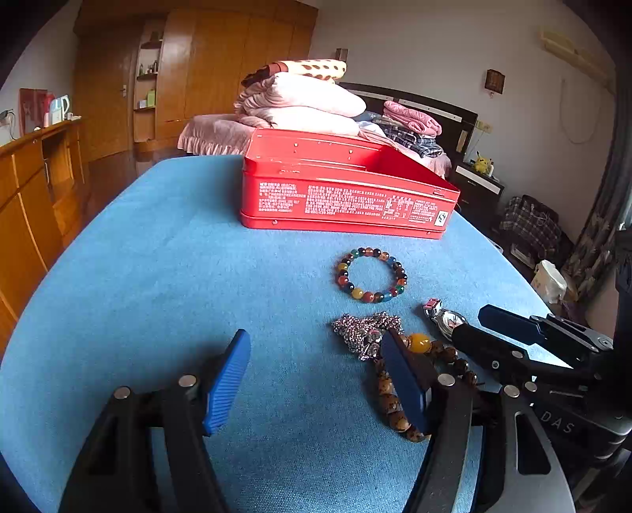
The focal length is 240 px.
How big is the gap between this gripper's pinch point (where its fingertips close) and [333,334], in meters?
0.021

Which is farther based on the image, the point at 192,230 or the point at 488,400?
the point at 192,230

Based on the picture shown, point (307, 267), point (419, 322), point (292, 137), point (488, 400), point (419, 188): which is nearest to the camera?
point (488, 400)

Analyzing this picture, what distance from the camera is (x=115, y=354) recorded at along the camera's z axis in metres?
0.101

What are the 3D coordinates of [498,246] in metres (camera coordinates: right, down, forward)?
(1.499, -0.184, 1.576)

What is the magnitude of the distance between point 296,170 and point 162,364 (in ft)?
0.582

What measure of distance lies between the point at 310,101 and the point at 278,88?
0.647 feet

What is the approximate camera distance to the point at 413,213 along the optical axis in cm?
24.8

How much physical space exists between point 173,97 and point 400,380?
11.529ft

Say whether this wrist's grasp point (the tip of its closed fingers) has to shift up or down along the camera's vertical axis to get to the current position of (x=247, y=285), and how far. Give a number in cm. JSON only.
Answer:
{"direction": "up", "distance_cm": 2.3}

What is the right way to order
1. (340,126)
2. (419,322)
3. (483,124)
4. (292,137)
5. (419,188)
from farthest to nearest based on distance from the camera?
(483,124), (340,126), (292,137), (419,188), (419,322)

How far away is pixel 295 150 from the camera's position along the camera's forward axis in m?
0.389

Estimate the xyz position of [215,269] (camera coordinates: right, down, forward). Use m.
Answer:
(-0.077, 0.000, 0.175)

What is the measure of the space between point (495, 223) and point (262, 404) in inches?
97.94

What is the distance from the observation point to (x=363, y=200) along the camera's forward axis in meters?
0.227

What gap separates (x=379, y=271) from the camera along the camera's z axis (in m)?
0.205

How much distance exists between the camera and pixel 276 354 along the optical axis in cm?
13.0

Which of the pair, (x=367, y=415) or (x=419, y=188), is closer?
(x=367, y=415)

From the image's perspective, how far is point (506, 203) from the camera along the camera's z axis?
178.8 cm

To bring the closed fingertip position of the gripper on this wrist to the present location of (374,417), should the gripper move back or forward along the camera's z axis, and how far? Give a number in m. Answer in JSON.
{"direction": "back", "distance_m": 0.024}

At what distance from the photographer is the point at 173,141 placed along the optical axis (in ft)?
8.169

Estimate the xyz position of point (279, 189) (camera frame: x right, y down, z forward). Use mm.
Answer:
(-33, -71, 206)

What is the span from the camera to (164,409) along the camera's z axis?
0.052 m

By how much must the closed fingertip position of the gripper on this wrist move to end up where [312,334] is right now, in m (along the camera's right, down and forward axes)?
(-0.002, 0.005, 0.015)

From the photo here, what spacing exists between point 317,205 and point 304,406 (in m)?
0.173

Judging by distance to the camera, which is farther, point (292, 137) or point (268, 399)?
point (292, 137)

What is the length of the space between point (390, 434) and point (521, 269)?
204.1 cm
